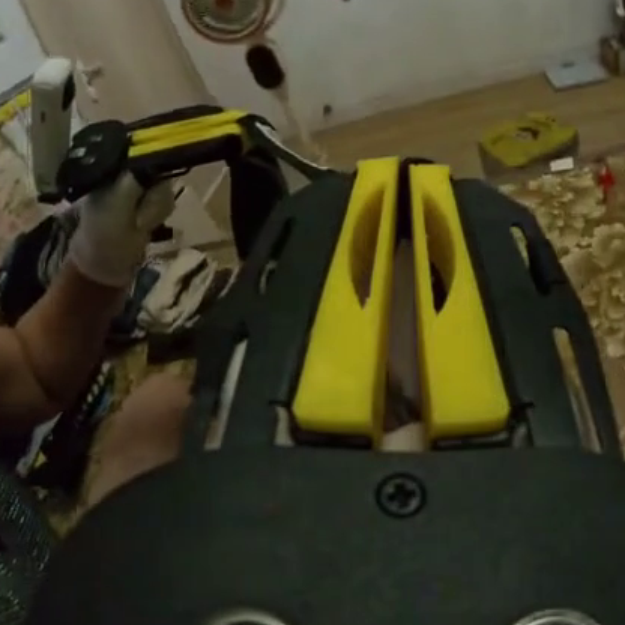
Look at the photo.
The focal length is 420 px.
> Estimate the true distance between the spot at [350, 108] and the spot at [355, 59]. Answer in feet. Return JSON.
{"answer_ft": 1.2}
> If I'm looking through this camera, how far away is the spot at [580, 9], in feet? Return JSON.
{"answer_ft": 5.4}
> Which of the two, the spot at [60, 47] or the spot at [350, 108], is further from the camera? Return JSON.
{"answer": "spot at [350, 108]"}
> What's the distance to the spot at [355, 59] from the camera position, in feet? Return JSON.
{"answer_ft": 7.6}
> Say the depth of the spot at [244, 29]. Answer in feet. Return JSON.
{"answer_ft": 4.0}
